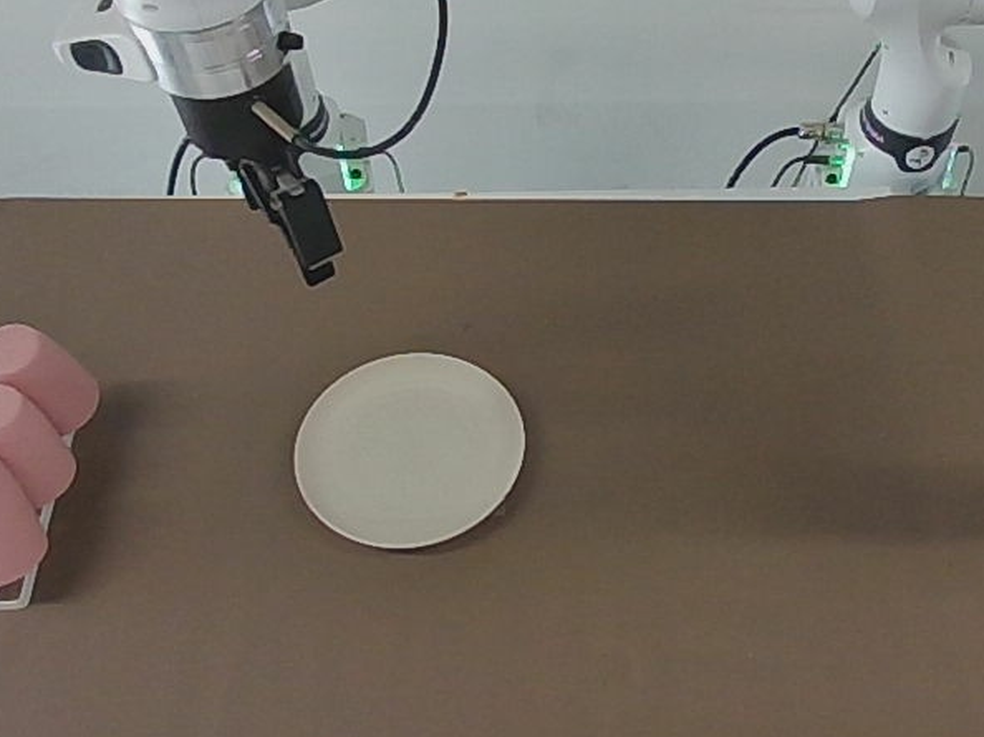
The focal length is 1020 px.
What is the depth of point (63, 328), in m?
1.115
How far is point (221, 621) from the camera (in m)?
0.923
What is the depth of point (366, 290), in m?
1.158
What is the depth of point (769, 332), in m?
1.134
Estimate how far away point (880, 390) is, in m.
1.089
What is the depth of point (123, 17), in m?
0.560
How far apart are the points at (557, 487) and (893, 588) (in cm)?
33.6
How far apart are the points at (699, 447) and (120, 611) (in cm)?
57.1
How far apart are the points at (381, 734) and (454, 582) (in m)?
0.150
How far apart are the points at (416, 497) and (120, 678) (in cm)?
30.1
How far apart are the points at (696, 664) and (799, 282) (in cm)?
48.3
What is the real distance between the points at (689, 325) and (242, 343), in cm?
49.2
